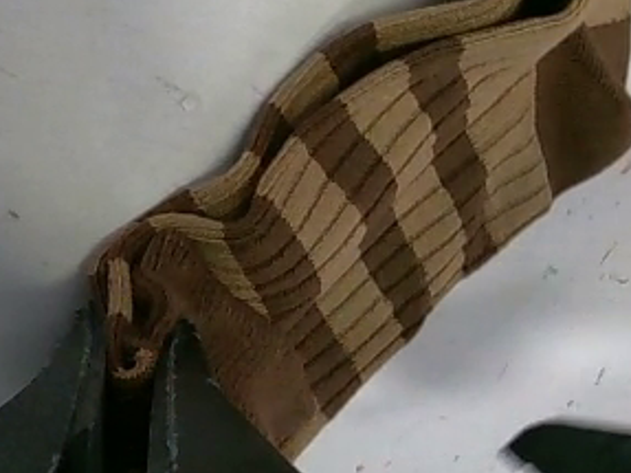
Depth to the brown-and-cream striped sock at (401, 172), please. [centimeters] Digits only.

18

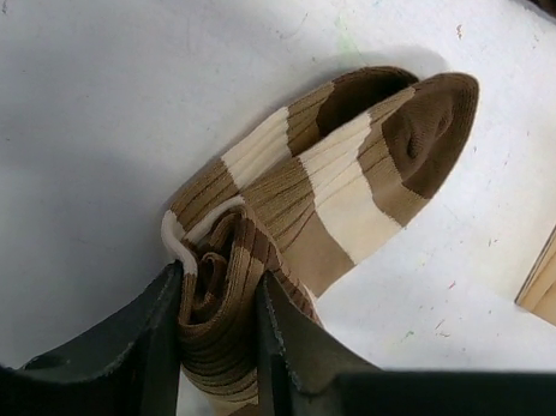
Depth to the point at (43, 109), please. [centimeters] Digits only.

11

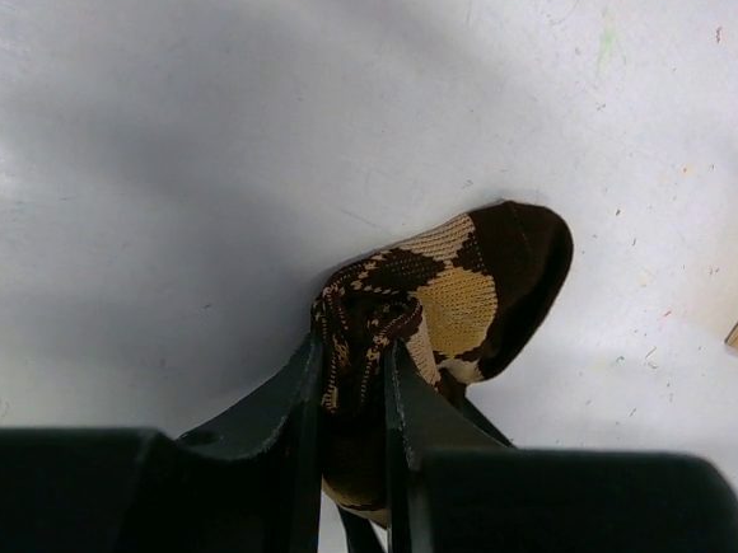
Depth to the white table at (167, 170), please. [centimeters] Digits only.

12

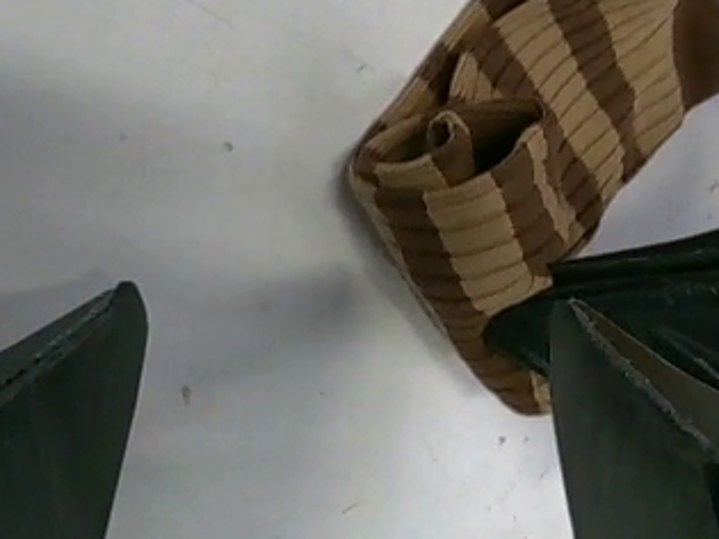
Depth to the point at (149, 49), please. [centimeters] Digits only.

16

